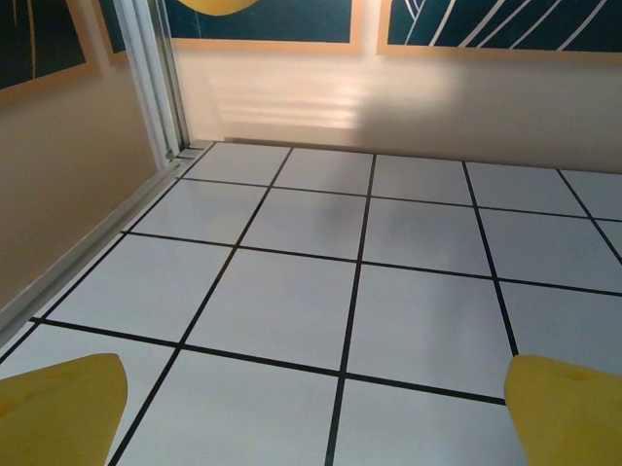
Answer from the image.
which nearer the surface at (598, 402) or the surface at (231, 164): the surface at (598, 402)
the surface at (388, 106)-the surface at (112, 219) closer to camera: the surface at (112, 219)
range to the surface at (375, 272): 29 centimetres
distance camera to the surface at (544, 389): 8 centimetres
